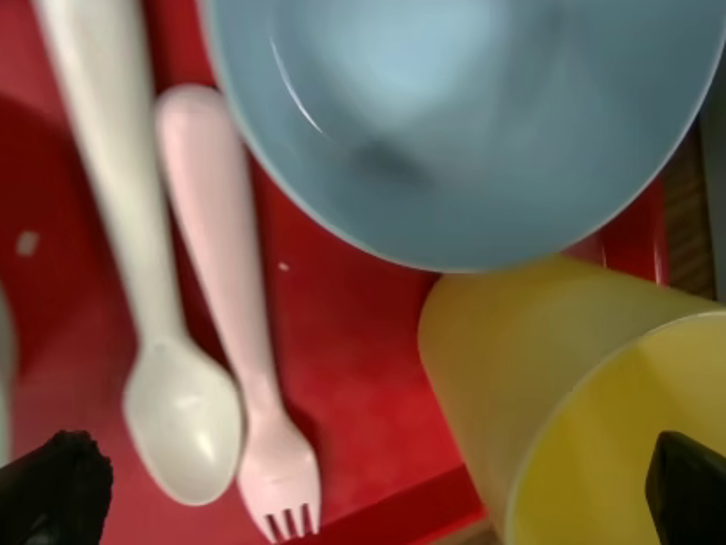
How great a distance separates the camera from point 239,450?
0.593ft

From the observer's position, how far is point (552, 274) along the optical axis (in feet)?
0.480

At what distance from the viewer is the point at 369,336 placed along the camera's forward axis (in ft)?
0.613

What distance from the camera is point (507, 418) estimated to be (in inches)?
4.74

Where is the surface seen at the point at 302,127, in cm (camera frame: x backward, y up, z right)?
(-15.1, 3.9, -1.6)

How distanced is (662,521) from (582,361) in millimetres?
32

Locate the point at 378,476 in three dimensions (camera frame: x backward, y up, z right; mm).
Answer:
(-207, -74, 6)

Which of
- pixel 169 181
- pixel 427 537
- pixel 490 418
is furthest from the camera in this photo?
pixel 427 537

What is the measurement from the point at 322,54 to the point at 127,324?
95 millimetres

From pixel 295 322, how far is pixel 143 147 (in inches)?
2.69

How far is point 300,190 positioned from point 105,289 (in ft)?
0.250

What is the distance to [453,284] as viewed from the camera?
174 millimetres

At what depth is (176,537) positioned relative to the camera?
0.194 metres

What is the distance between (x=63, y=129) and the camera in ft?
0.476

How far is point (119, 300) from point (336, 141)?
0.077 m

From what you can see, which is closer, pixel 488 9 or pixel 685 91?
pixel 685 91

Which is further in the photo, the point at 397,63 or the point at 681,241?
the point at 681,241

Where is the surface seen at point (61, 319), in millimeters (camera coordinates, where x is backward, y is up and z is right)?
(-161, -13, -85)

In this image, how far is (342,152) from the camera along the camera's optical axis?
158 millimetres

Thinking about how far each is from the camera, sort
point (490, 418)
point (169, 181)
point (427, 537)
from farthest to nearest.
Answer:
1. point (427, 537)
2. point (169, 181)
3. point (490, 418)

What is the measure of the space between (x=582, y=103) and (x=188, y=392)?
139mm

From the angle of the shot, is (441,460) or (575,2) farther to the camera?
(441,460)

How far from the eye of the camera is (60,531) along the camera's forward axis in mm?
85
